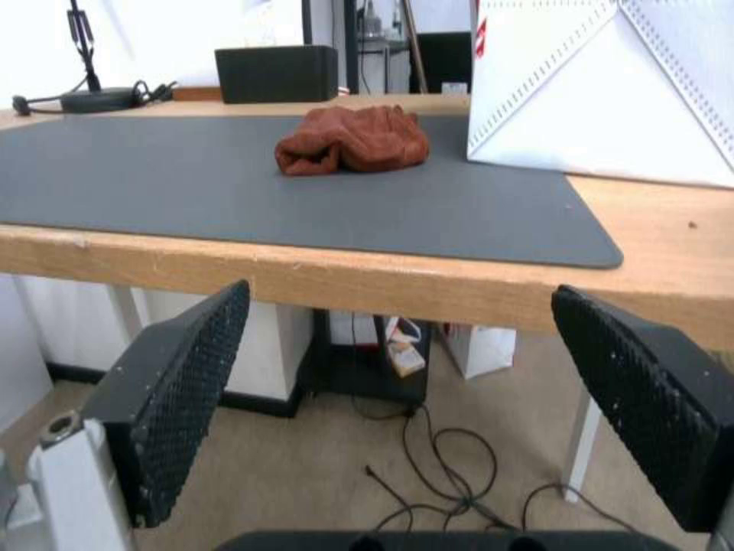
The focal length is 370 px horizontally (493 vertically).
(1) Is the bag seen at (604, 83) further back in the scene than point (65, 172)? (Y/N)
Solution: N
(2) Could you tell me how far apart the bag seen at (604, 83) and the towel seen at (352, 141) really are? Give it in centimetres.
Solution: 20 cm
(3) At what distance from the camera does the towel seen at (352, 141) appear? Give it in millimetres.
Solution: 312 mm, roughly.
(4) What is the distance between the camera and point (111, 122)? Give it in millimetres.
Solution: It's 629 mm away.
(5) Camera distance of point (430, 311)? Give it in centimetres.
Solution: It's about 19 cm away.
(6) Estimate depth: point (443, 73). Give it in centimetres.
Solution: Approximately 249 cm.
